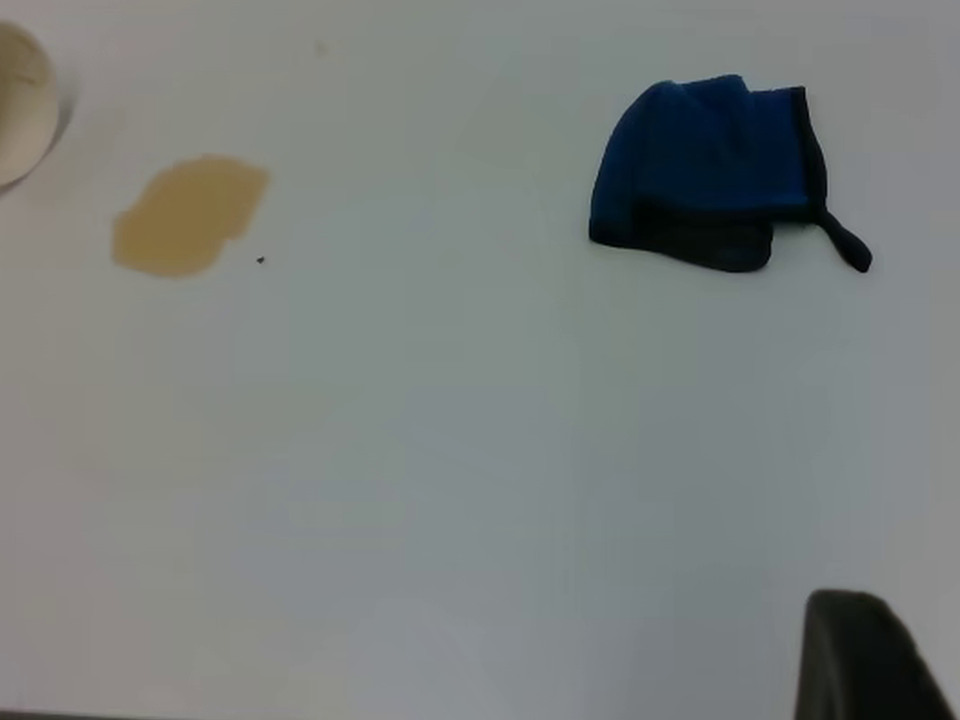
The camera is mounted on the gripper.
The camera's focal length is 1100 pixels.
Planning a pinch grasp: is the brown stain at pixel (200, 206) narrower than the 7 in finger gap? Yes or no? Yes.
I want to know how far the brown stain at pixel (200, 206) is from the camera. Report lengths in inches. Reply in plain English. That's 24.7 in.
